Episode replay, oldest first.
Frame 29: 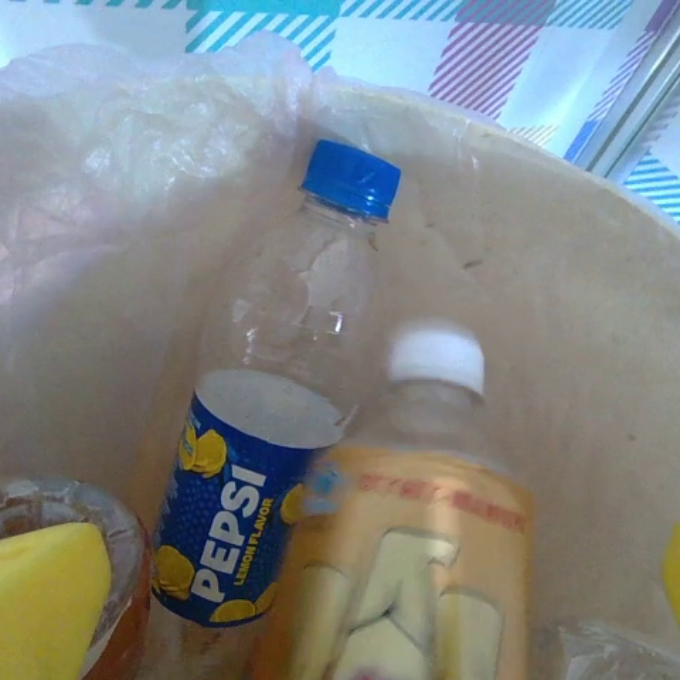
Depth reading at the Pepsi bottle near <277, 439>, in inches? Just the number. 7.2
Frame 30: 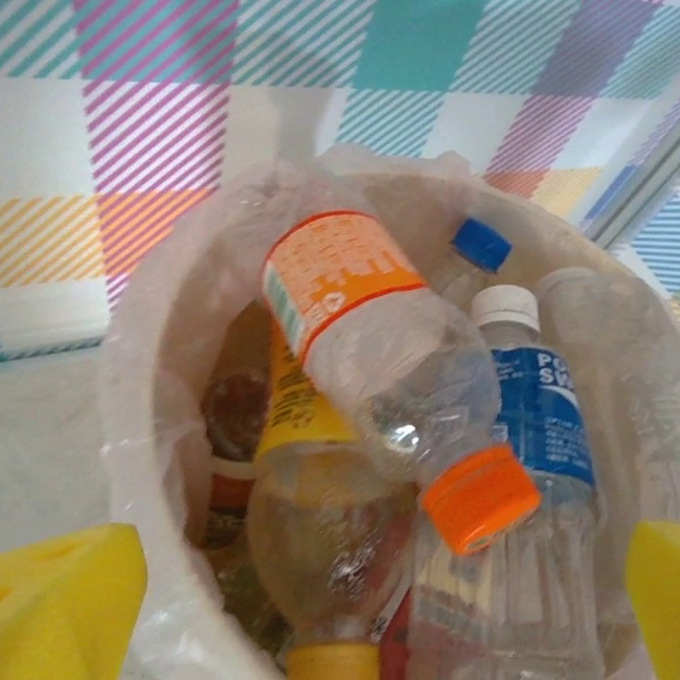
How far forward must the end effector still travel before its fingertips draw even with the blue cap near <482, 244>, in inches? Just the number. 8.7
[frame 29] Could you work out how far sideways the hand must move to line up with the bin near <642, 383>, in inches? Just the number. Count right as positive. +3.7
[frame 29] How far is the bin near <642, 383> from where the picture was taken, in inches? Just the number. 7.9
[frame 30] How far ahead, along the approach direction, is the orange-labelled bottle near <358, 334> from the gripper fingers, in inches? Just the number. 3.4
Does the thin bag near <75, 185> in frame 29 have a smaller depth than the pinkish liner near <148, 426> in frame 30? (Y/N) Y
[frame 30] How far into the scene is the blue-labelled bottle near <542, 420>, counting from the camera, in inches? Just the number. 7.8
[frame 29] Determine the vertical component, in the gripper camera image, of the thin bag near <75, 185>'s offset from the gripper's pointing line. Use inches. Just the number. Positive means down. -1.9
